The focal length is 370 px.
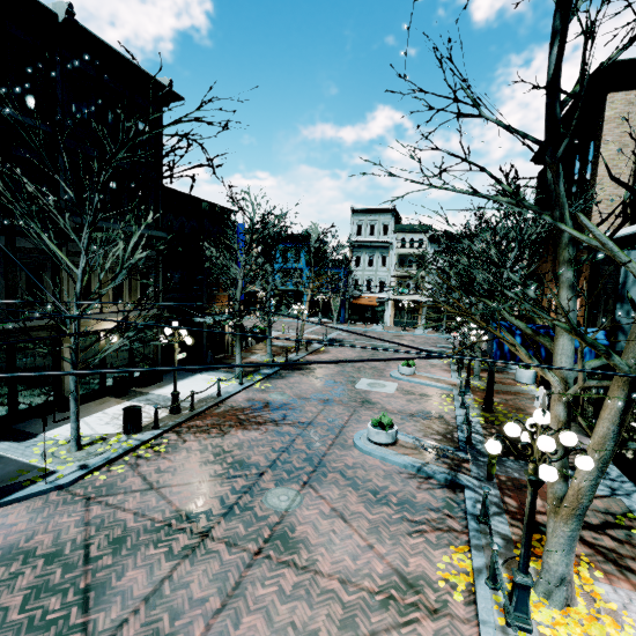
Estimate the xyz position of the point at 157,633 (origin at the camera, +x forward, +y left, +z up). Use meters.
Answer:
(5.81, 2.58, -5.05)

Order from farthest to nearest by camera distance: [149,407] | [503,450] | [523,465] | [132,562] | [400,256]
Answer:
[400,256] → [149,407] → [503,450] → [523,465] → [132,562]

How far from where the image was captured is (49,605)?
6137mm

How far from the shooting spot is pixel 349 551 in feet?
25.9

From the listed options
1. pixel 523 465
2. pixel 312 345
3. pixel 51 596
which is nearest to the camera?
pixel 51 596

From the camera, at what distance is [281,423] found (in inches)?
568

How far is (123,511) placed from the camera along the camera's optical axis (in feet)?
28.4

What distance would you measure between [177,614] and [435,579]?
4800 millimetres

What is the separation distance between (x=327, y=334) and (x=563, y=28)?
3195 cm

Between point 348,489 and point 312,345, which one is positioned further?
point 312,345

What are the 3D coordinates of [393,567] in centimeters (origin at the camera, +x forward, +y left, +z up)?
(754, -151, -506)

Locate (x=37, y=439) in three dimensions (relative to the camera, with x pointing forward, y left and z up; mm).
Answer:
(11618, 9101, -3961)

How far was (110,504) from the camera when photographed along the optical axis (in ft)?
29.1

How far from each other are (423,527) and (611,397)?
522cm

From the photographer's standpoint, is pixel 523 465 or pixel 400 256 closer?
pixel 523 465

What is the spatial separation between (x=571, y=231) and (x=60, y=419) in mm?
16157

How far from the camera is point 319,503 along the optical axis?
9.48 m

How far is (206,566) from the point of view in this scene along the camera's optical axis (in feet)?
23.7

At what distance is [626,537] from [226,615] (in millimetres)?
9053

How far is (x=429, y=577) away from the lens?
7341 millimetres

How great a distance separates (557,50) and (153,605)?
11826mm

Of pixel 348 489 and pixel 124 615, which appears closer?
pixel 124 615

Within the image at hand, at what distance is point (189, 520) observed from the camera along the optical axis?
849 centimetres
